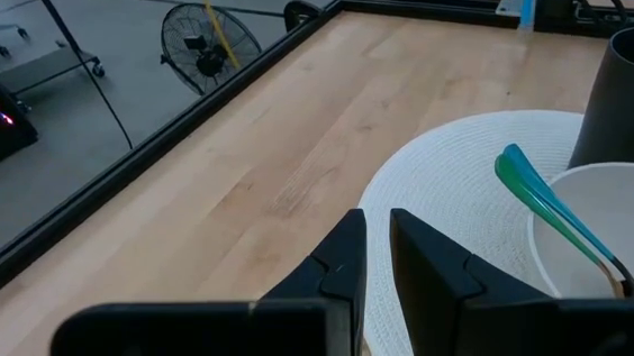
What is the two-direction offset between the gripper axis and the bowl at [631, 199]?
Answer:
19.1 centimeters to the right, then 5.7 centimeters down
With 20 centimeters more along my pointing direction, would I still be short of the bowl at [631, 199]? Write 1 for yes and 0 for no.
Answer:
0
